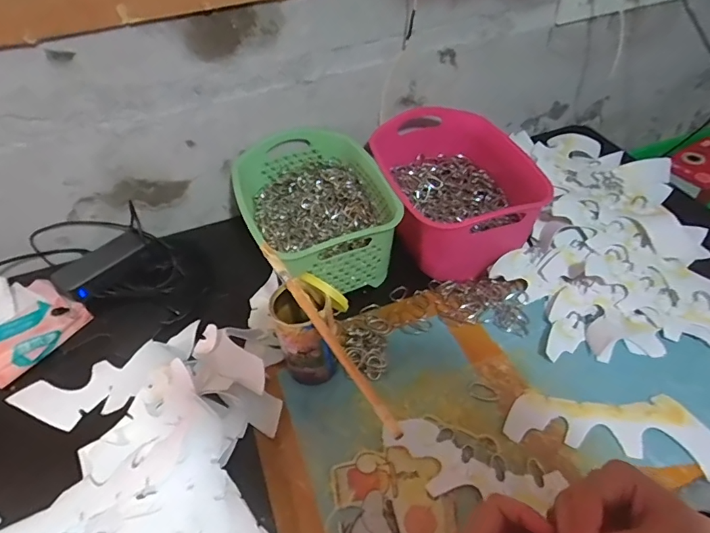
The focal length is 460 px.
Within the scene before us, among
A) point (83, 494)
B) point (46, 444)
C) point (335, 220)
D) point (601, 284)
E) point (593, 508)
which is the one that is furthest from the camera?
point (335, 220)

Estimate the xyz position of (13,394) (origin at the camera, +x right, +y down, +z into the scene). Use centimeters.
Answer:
(-41.8, 15.6, 56.4)

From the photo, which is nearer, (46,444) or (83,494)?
(83,494)

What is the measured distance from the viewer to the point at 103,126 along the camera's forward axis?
0.628 metres

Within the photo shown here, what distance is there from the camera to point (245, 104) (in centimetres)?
68.0

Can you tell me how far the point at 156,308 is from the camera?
2.122 ft

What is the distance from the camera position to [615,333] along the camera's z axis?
569mm

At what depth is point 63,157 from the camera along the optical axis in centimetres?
63.7

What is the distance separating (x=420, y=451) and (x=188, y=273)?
1.329ft

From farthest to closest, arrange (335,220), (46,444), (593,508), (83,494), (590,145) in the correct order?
(590,145) > (335,220) > (46,444) > (83,494) > (593,508)

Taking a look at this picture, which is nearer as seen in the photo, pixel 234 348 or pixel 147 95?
pixel 234 348

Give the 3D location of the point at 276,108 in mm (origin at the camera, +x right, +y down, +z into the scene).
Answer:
(-119, -239, 697)

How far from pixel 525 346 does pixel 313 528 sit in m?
0.322

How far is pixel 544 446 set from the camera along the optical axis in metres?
0.486

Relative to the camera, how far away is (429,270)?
0.657m

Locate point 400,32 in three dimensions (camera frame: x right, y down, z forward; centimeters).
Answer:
(6.7, -34.1, 67.3)

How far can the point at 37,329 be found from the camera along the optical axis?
0.590 m

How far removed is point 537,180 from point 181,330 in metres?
0.530

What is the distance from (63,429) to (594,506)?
0.545 metres

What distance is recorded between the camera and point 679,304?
598mm

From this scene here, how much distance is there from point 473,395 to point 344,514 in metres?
0.193

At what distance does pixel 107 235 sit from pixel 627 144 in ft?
3.994
